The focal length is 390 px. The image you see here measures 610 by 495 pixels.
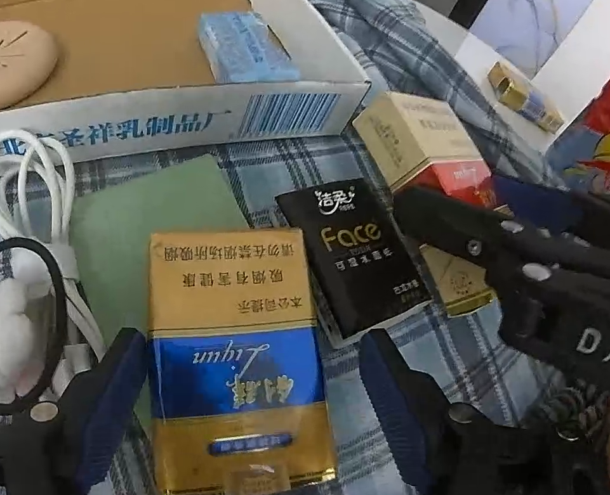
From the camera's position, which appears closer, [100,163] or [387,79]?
[100,163]

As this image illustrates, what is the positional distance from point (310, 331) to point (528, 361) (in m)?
0.145

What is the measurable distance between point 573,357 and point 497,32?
2005mm

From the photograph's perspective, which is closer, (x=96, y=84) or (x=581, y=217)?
(x=581, y=217)

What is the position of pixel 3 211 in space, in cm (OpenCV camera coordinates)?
(-11.8, -1.4, 12.0)

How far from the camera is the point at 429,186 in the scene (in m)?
0.135

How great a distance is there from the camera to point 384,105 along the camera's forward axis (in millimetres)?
143

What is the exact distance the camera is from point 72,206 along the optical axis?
0.411ft

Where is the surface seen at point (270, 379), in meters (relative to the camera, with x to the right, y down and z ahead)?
(-0.010, 0.040, 0.113)

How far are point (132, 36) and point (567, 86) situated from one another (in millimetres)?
540

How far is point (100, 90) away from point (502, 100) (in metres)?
0.356

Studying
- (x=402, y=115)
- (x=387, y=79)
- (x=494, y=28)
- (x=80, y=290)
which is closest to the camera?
(x=80, y=290)

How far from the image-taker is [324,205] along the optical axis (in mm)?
157

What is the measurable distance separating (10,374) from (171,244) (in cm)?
6.6

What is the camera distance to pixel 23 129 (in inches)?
4.49

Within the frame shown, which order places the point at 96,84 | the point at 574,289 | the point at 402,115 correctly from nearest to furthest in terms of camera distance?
the point at 574,289 → the point at 402,115 → the point at 96,84

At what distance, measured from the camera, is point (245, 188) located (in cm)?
17.4

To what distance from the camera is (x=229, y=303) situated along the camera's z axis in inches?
4.60

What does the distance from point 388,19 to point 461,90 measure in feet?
0.240

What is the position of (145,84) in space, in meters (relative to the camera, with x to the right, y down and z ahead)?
(-0.084, -0.088, 0.184)

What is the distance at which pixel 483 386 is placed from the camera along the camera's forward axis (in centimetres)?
16.8

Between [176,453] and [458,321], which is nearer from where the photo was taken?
[176,453]

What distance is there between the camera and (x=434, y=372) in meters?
0.163
